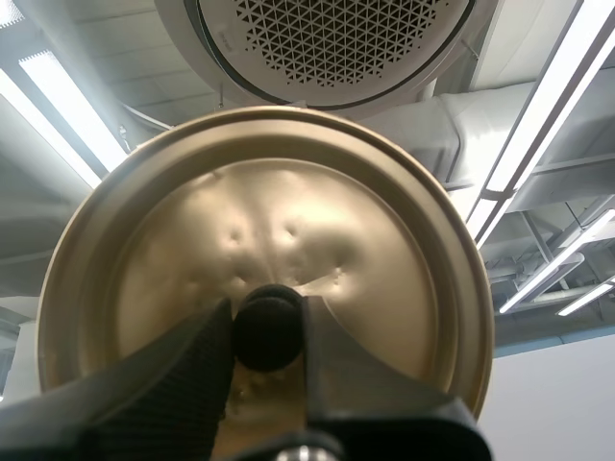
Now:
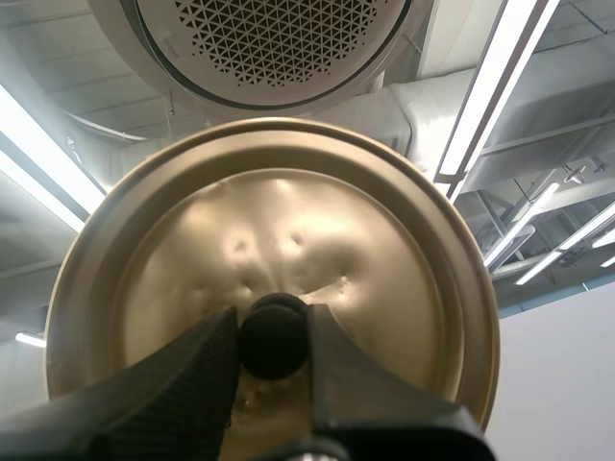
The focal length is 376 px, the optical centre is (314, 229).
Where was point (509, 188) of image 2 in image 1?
[559, 212]
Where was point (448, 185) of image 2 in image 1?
[494, 203]
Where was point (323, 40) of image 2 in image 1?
[377, 42]
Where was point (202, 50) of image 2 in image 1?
[255, 45]
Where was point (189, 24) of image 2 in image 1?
[245, 19]
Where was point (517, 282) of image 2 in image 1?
[559, 313]
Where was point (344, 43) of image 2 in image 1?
[399, 46]
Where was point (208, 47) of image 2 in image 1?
[261, 43]
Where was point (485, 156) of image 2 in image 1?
[537, 174]
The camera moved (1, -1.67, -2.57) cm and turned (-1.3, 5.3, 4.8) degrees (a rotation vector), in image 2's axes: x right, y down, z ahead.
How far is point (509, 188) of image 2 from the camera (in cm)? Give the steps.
Same point in image 1: (559, 212)
Lens distortion: small
Without the rotation = (559, 212) rotated by (1.3, -5.3, -4.8) degrees = (510, 187)
Parallax in x = 510 − 509 = 1 px, too small to triangulate
Estimated depth ≈ 369.4 cm
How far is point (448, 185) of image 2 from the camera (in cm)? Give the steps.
Same point in image 1: (494, 203)
Lens distortion: small
Without the rotation = (494, 203) rotated by (1.3, -5.3, -4.8) degrees = (450, 183)
Parallax in x = 450 − 448 = 2 px, too small to triangulate
Estimated depth ≈ 233.3 cm
